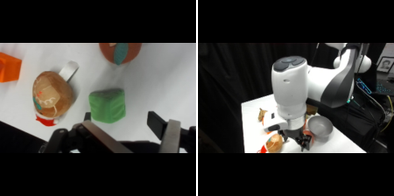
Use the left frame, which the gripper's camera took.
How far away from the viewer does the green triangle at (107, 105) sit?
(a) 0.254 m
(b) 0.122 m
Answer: a
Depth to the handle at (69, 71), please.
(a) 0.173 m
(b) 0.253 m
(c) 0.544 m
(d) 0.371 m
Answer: b
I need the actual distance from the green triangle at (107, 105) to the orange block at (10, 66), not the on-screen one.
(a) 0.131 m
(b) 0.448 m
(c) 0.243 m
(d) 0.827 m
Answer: c
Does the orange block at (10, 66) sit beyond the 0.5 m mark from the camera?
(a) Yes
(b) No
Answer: b
